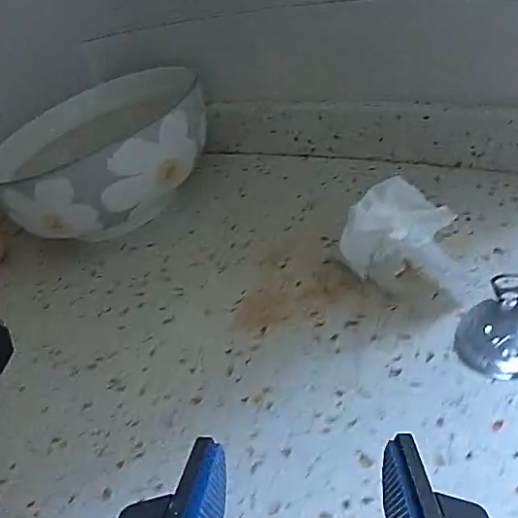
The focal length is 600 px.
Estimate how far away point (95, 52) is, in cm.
55.6
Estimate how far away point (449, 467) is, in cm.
24.6
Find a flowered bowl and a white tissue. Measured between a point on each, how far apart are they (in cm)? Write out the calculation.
Flowered bowl: at (94, 167), depth ~ 38.6 cm
White tissue: at (392, 228), depth ~ 33.0 cm
Gap across the image ~ 20.0 cm
Depth gap = 38.6 - 33.0 = 5.6 cm
Distance = sqrt(gap across the image**2 + depth gap**2) = sqrt(20.0**2 + 5.6**2) = 20.8 cm
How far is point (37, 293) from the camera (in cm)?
43.9
